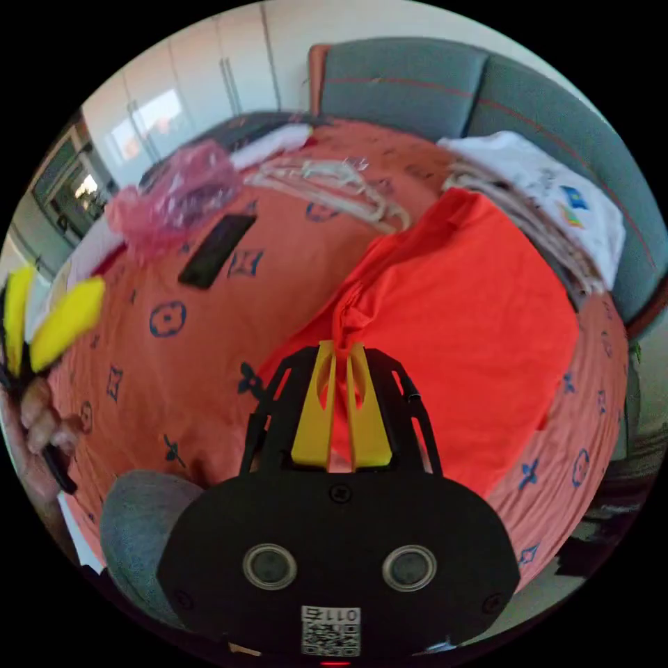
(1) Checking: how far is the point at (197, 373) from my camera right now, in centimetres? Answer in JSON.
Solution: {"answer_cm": 18.2}
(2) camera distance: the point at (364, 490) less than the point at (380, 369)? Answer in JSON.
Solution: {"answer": true}
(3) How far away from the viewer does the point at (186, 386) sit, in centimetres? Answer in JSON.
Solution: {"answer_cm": 17.6}
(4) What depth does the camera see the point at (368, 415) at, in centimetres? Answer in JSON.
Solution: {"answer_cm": 7.3}
